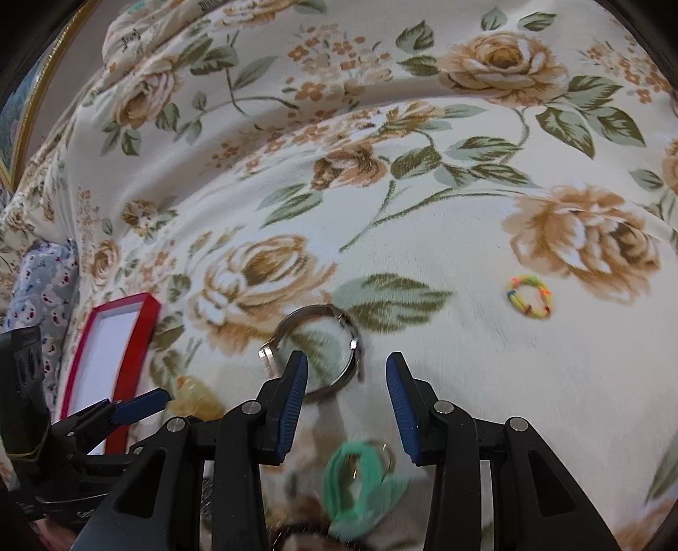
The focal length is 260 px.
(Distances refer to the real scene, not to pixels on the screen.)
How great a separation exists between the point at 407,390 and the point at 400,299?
0.075 m

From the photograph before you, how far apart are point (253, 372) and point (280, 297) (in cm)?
5.9

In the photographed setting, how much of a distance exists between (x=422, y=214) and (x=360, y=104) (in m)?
0.220

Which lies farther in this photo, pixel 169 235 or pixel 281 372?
pixel 169 235

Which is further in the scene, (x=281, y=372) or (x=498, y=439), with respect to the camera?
(x=281, y=372)

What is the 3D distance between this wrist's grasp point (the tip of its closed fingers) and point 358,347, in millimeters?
21

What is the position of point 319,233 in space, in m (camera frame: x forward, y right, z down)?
(0.216, -0.020, -0.048)

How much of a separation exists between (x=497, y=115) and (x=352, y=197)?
217 millimetres

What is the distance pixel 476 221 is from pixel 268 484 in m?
0.223

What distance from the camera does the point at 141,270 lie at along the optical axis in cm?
34.9

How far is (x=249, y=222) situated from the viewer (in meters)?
0.267

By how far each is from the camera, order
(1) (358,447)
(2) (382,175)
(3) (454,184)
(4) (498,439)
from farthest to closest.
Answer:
(2) (382,175) → (3) (454,184) → (1) (358,447) → (4) (498,439)

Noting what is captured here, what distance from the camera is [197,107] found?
0.953ft

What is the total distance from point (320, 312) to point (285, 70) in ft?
1.126

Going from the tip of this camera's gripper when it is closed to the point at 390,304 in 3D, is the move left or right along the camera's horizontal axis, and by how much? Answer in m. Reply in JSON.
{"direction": "right", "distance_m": 0.027}

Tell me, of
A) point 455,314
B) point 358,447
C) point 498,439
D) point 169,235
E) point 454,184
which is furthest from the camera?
point 169,235

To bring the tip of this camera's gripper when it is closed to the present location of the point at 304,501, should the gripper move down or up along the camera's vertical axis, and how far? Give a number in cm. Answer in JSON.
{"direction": "down", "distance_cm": 7.8}

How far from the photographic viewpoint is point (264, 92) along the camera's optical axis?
0.281 meters

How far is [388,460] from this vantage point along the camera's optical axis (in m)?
0.108

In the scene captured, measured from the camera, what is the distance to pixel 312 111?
0.979 ft

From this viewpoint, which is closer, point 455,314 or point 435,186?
point 455,314

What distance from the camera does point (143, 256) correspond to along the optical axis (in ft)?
1.219

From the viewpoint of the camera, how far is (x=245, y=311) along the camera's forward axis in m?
0.196

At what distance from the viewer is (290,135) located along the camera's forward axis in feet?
1.055

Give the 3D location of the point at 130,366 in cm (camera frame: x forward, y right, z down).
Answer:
(20.8, -23.6, 8.3)

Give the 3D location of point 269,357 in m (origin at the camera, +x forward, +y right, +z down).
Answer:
(0.165, -0.049, 0.044)

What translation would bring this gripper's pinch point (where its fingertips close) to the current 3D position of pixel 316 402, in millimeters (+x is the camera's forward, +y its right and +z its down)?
(9, -17, 27)
